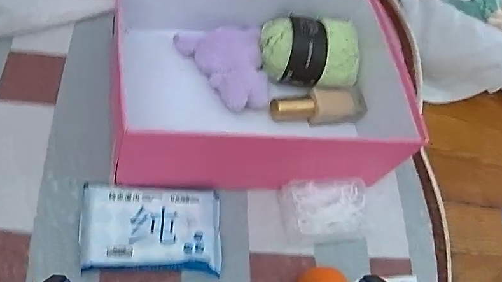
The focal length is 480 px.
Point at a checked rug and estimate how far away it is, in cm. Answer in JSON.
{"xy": [2, 186], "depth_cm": 40.8}
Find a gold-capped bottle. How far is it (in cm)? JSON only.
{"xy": [320, 106], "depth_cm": 49.8}
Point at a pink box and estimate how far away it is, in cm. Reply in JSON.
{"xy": [257, 160], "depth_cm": 40.9}
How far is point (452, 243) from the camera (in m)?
0.507
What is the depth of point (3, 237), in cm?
38.6
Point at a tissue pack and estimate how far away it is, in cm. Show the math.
Pixel: (152, 237)
Opposite edges: (79, 226), (219, 233)
Size in the image = √((219 - 79)² + (233 - 226)²) = 140 px
Actual size ≈ 12.3 cm
Distance = focal length × actual size / size in the image = 480 × 12.3 / 140 = 42.2 cm
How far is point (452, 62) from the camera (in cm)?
53.4
